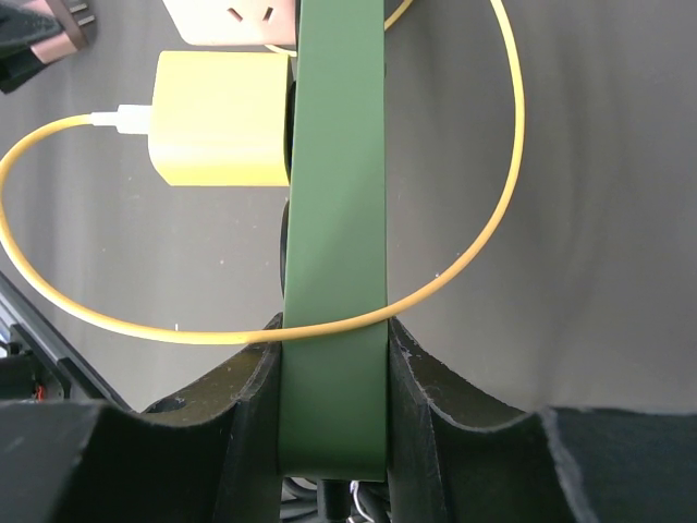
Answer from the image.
- if the fingers only open to 20 millimetres, is the yellow plug too wide for them?
- yep
- The yellow plug stays where it is. Does the long green socket strip need to be moved left or right to reach it?
- left
- To get to the long green socket strip, does the yellow plug need to travel up or down in the frame?
- down
